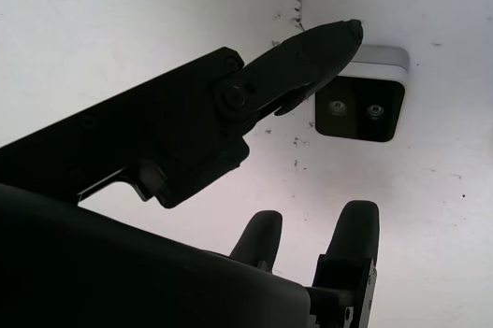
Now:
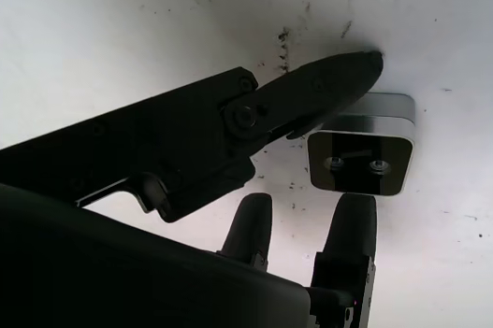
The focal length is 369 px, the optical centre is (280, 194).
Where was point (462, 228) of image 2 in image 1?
[447, 188]
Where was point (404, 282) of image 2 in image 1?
[393, 248]
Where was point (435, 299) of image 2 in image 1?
[421, 267]
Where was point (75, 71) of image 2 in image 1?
[109, 18]
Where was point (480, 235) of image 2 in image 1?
[463, 196]
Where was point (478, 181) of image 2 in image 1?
[462, 138]
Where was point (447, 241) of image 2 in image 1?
[434, 202]
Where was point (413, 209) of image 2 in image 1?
[403, 167]
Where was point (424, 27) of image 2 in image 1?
out of view
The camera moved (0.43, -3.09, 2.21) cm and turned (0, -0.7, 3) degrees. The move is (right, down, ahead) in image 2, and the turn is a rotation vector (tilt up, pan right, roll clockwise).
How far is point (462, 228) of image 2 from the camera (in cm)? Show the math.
Same point in image 1: (447, 188)
Lens distortion: small
Corrected for the turn = (447, 188) rotated by (0, 0.7, -3) degrees = (452, 179)
Disparity in y = 179 - 228 = -49 px
Pixels from centre = 179 - 194 = -15 px
Depth = (focal length × move down - pixels from centre × move ahead) / disparity = (369 × (-3.09) - (-15) × 2.21) / (-49) = (-1140.21 - (-33.15)) / (-49) = -1107.06 / (-49) = 22.6 cm
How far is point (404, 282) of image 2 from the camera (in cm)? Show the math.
Same point in image 1: (393, 248)
Lens distortion: small
Corrected for the turn = (393, 248) rotated by (0, 0.7, -3) degrees = (401, 242)
Disparity in y = 242 - 282 = -40 px
Pixels from centre = 242 - 194 = 48 px
Depth = (focal length × move down - pixels from centre × move ahead) / disparity = (369 × (-3.09) - 48 × 2.21) / (-40) = (-1140.21 - 106.08) / (-40) = -1246.29 / (-40) = 31.2 cm
